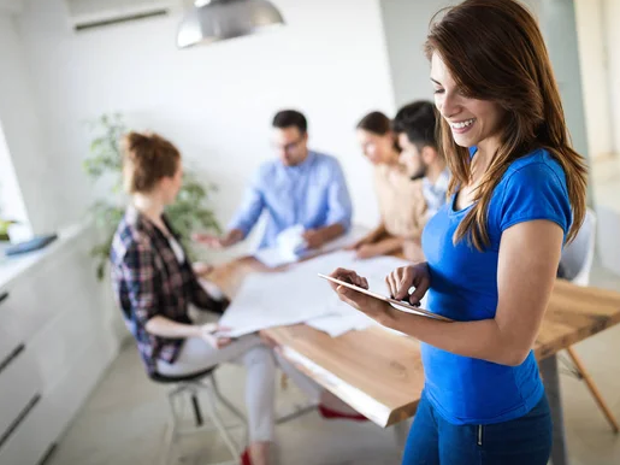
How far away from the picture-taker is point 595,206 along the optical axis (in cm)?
386

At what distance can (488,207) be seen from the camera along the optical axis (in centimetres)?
110

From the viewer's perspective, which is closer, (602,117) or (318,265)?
(318,265)

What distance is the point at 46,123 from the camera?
4329 mm

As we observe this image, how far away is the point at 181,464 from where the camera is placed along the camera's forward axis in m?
2.88

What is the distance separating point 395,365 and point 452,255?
0.60 m

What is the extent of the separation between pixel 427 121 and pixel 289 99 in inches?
80.8

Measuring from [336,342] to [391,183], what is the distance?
1204 mm

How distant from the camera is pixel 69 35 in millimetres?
4247

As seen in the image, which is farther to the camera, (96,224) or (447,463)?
(96,224)

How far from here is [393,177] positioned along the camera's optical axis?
298 cm

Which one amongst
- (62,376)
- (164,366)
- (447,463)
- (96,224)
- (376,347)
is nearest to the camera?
(447,463)

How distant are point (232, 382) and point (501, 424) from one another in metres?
2.54

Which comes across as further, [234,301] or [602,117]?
[602,117]

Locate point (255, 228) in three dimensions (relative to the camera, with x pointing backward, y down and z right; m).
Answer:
(-4.62, -0.03, -0.37)

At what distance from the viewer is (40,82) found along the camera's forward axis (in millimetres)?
4295

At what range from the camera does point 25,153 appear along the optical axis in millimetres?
4028

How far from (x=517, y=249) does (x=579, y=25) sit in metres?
2.86

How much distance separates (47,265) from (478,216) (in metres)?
2.88

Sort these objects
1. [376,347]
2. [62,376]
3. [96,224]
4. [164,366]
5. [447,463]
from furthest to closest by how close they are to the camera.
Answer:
[96,224]
[62,376]
[164,366]
[376,347]
[447,463]

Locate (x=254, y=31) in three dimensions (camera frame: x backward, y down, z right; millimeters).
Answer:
(-2242, -670, -185)

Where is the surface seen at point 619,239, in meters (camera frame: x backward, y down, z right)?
(-3.73, 0.04, 1.73)

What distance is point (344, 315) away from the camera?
83.5 inches
